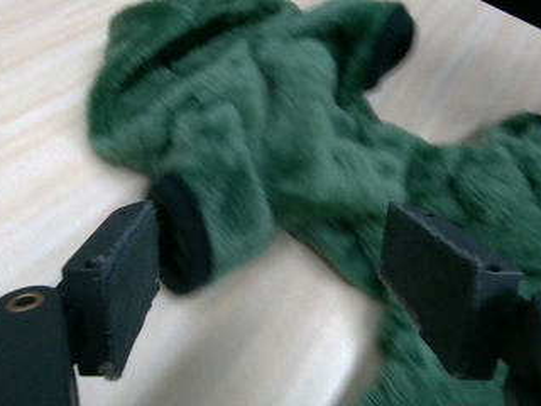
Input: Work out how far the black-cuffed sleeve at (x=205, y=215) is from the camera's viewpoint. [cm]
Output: ~14.4 centimetres
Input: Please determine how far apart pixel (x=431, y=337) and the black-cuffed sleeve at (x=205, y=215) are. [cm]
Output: ~8.9 centimetres
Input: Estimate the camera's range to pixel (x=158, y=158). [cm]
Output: ~16.9 centimetres
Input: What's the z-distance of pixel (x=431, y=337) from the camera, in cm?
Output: ~8.4 centimetres
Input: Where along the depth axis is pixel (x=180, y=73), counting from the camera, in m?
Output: ~0.184 metres
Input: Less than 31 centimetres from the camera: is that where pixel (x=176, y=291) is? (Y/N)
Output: Y
